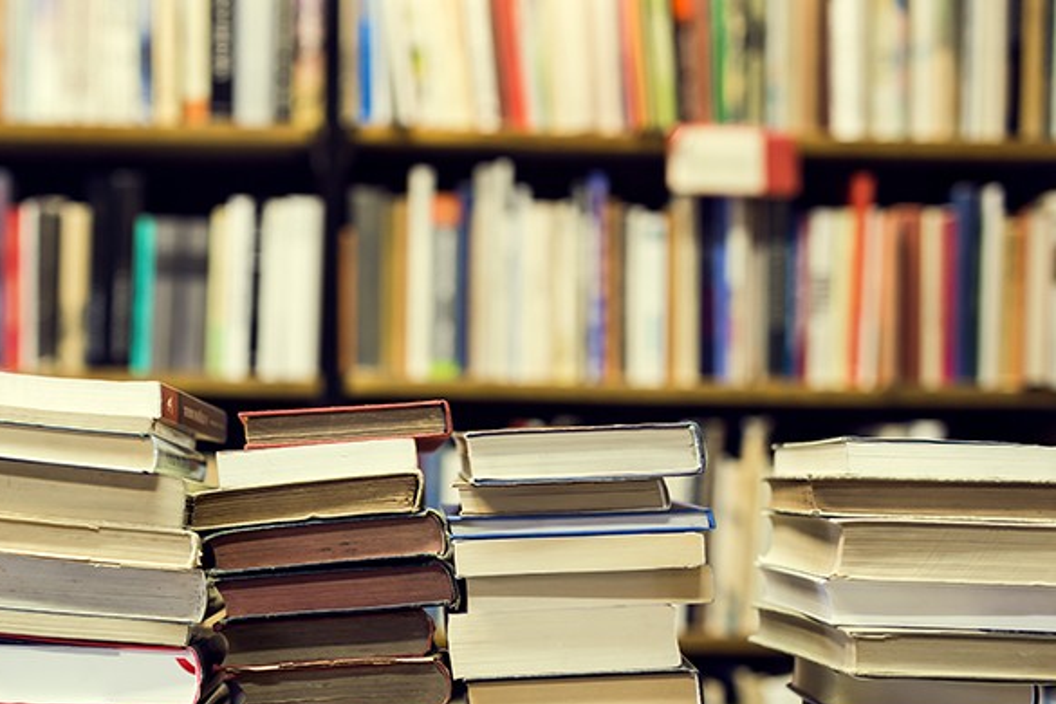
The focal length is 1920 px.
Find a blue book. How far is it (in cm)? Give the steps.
Pixel: (583, 524)
Opposite edges: (450, 529), (713, 518)
Span in the image = sqrt((713 - 450)**2 + (529 - 518)**2) = 263 px
Actual span ~ 19.9 cm
Distance from the camera = focal length * actual span / span in the image = 1920 * 19.9 / 263 = 145.3 cm
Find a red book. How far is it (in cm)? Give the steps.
Pixel: (349, 425)
Opposite edges: (244, 428), (450, 421)
Span in the image = sqrt((450 - 244)**2 + (428 - 421)**2) = 206 px
Actual span ~ 15.8 cm
Distance from the camera = focal length * actual span / span in the image = 1920 * 15.8 / 206 = 147.3 cm
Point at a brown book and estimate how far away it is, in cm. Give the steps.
Pixel: (327, 542)
Opposite edges: (204, 553), (448, 533)
Span in the image = sqrt((448 - 204)**2 + (553 - 533)**2) = 245 px
Actual span ~ 18.3 cm
Distance from the camera = focal length * actual span / span in the image = 1920 * 18.3 / 245 = 143.4 cm
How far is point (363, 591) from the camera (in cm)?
143.6
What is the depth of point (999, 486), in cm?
144.5
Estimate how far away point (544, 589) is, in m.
1.45
